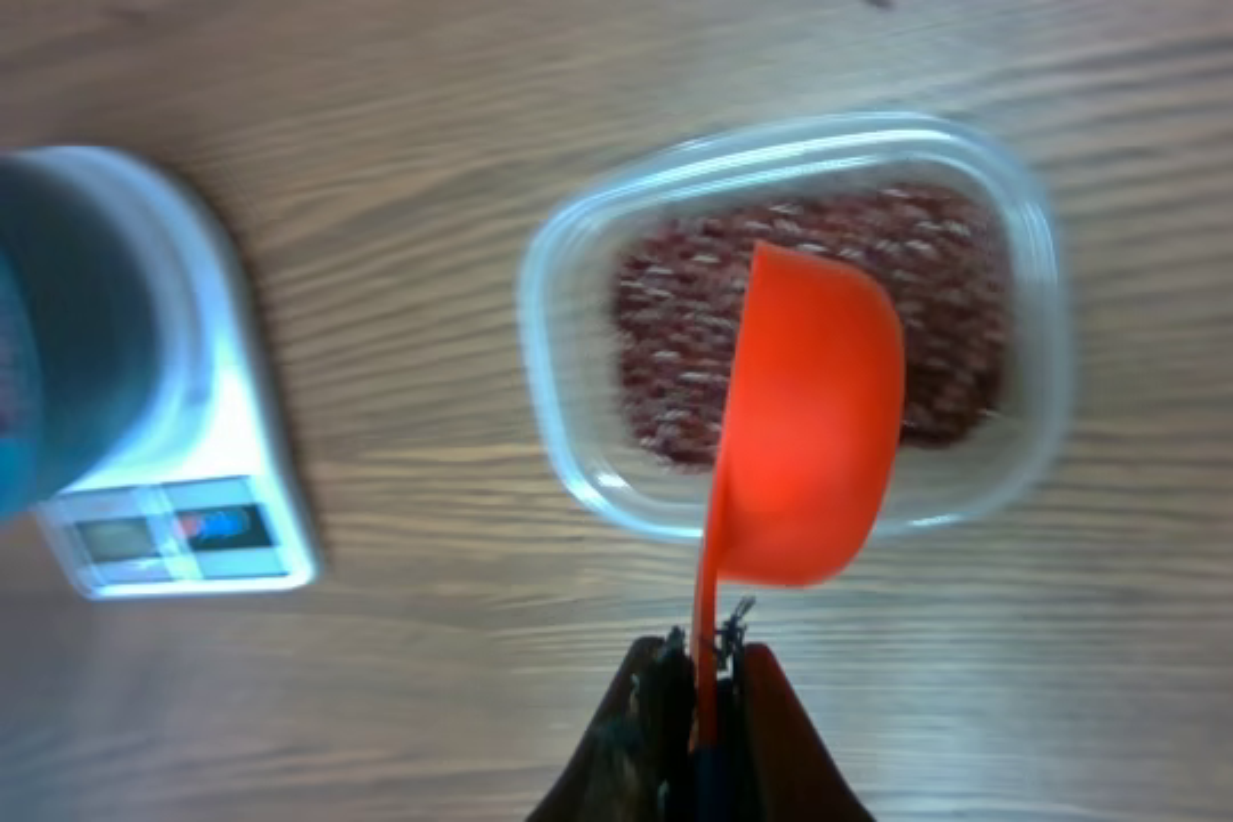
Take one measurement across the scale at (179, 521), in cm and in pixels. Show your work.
Real size ≈ 21.4 cm
Opposite edges: (156, 169), (178, 594)
Size in the image = √((178 − 156)² + (594 − 169)²) = 426 px
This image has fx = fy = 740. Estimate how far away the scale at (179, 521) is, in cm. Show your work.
Depth = focal length × real size / size in the image = 740 × 21.4 / 426 = 37.2 cm
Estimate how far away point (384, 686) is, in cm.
38.0
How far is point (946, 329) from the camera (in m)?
0.242
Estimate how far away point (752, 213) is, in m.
0.250
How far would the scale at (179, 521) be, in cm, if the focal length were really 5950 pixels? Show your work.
Depth = focal length × real size / size in the image = 5950 × 21.4 / 426 = 298.9 cm
